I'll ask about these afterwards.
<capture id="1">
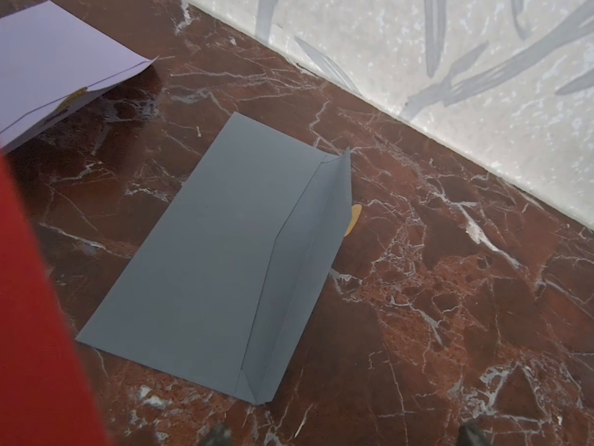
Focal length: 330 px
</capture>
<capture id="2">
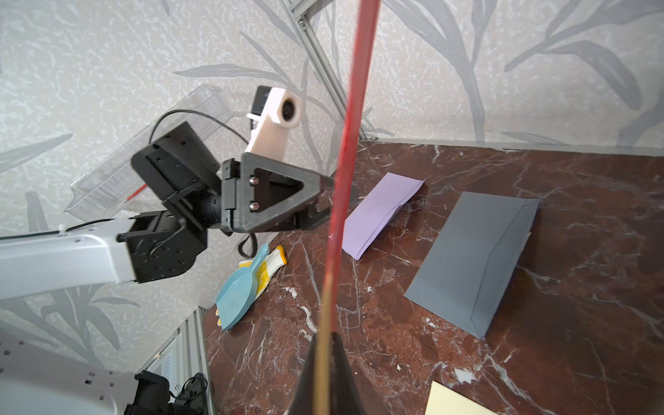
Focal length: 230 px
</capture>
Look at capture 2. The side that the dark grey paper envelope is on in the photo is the right.
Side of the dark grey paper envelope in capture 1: left.
